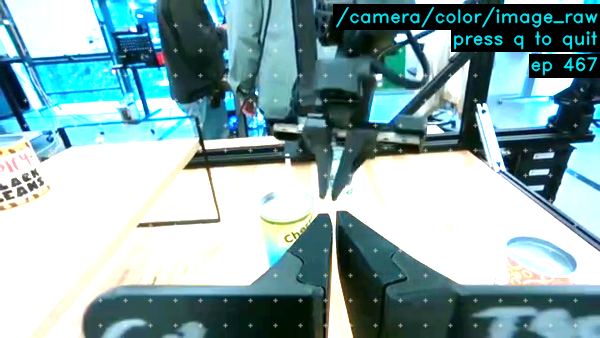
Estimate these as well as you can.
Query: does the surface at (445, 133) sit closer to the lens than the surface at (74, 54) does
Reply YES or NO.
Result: YES
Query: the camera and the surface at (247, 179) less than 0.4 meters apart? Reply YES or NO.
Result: NO
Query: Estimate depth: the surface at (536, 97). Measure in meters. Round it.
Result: around 3.8 meters
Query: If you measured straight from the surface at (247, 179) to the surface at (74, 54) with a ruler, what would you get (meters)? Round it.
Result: around 4.2 meters
